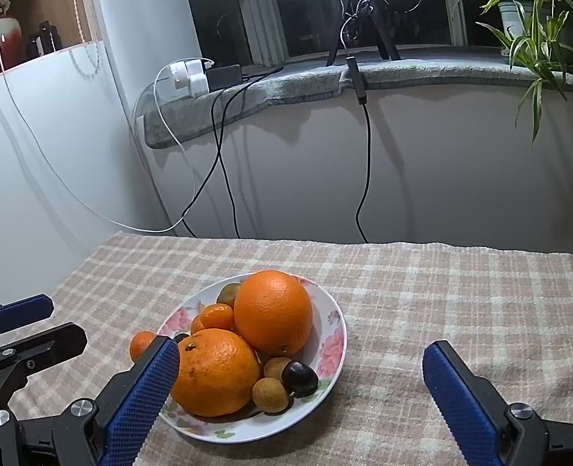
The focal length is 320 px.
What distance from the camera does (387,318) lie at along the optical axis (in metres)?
0.28

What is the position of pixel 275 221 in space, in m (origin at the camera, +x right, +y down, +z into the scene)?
(-0.022, -0.022, 0.628)

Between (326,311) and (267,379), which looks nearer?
(267,379)

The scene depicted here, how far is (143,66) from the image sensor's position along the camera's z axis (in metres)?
0.62

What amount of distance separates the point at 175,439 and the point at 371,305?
21.8cm

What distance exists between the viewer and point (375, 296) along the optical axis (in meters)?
0.31

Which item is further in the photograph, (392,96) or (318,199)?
(318,199)

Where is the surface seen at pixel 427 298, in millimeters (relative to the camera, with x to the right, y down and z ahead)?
(136, 62, 288)

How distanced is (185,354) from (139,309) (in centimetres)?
19.7

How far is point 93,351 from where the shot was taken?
0.32m

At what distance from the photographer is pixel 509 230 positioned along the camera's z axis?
437 mm

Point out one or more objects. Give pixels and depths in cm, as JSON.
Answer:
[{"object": "flowered white plate", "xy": [333, 342], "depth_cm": 24.0}, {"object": "dark round fruit", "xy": [300, 378], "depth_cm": 20.6}]

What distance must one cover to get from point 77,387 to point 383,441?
319 mm

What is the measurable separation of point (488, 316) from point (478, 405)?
0.23 metres

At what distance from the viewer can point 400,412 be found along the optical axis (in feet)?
0.65

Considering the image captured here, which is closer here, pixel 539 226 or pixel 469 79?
pixel 469 79

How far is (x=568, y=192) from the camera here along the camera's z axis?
0.35 meters

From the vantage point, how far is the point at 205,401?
0.644 feet
